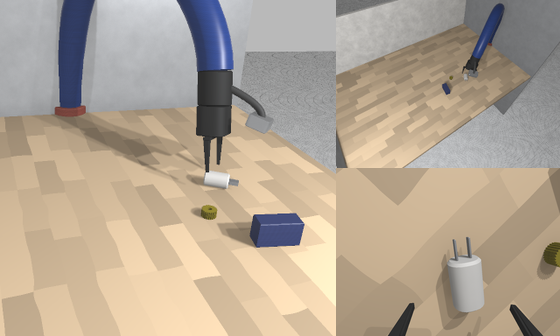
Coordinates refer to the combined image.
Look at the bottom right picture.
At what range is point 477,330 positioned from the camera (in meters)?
0.15

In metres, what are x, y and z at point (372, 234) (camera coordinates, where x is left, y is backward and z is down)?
(0.065, -0.106, -0.015)

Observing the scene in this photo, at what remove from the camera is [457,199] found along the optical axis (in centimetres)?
11.4

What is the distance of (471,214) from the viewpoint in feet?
0.39

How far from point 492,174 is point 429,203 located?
0.07 meters

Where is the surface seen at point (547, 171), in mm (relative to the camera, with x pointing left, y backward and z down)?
(-101, -125, -81)

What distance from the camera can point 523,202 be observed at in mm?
127

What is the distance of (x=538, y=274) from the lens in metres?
0.15

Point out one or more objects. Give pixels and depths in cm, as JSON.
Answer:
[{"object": "gear", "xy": [552, 254], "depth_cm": 13.6}, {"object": "plug", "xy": [466, 280], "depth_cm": 10.2}]

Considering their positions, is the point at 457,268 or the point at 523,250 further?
the point at 523,250

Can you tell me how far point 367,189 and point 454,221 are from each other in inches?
2.98

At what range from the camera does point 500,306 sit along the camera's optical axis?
15.1 centimetres

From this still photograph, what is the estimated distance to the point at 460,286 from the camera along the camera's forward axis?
0.10m

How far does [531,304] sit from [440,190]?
0.18m

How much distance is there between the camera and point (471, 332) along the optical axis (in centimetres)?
15.1

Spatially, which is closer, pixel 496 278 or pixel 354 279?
pixel 354 279

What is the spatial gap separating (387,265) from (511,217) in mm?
132

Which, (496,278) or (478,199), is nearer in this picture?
(478,199)
